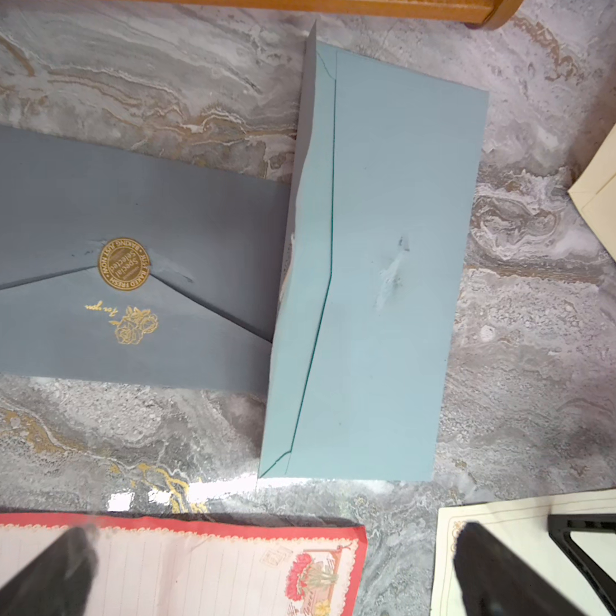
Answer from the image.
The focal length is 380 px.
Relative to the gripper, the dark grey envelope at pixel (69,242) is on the left.
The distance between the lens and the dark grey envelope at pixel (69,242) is 7.4 in.
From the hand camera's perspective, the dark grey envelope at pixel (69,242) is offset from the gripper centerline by 1.6 in up.
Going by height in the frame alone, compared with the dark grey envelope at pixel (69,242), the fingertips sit lower.
